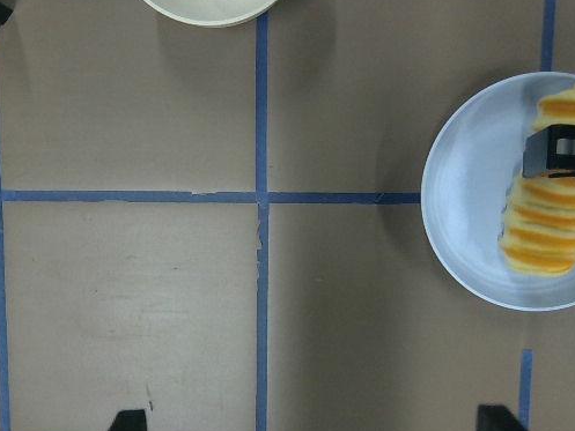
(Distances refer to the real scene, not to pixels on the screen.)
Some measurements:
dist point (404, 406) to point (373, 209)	7.2 in
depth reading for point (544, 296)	18.5 in
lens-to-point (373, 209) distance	18.9 in
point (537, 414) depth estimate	19.6 in
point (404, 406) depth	19.5 in
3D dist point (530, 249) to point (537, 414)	6.6 in
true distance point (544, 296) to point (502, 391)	3.8 in
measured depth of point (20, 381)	19.2 in
